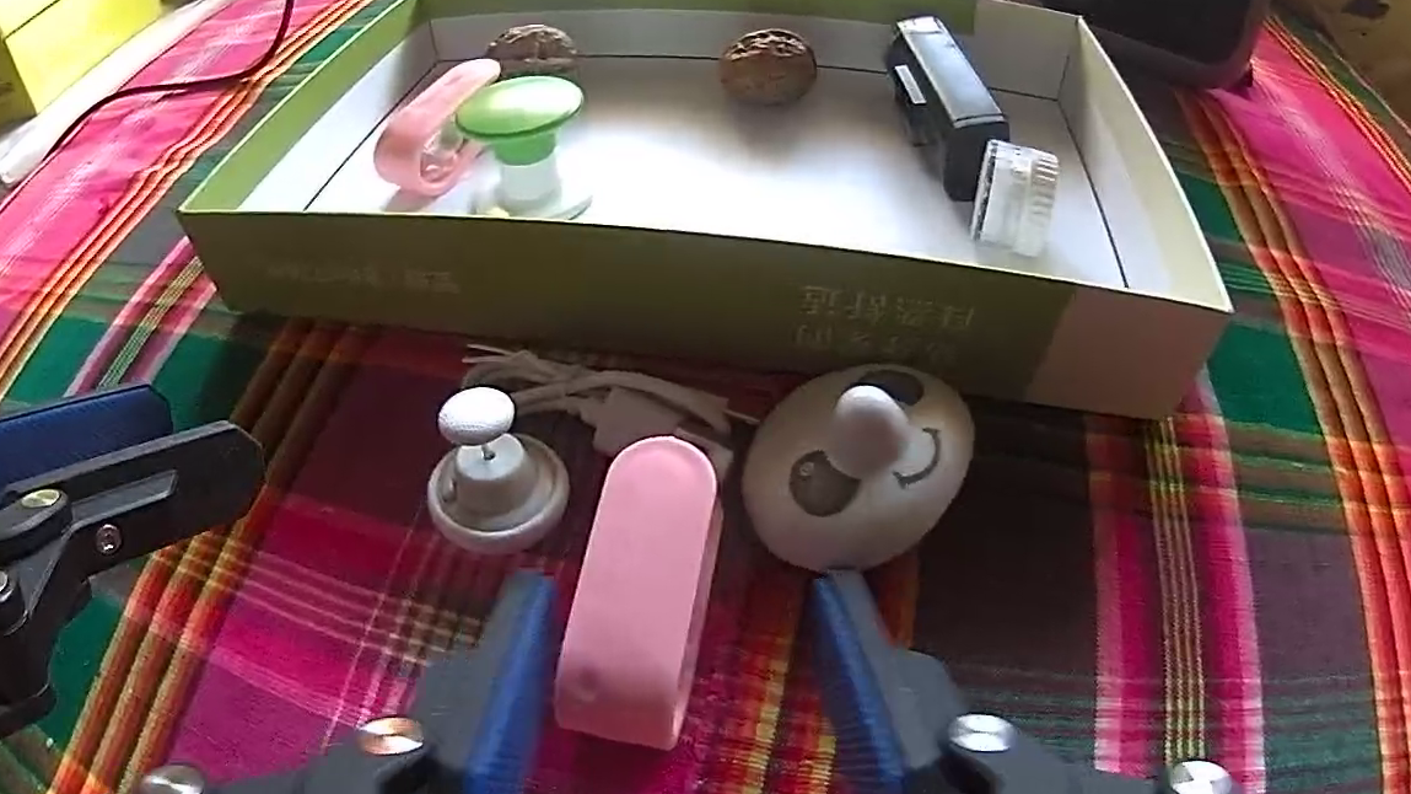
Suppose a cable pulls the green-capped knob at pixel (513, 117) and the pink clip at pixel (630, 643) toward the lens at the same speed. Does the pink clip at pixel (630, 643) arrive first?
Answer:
yes
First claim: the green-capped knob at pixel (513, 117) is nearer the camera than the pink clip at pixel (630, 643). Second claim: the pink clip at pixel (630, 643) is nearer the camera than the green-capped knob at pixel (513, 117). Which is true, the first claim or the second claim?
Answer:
the second claim
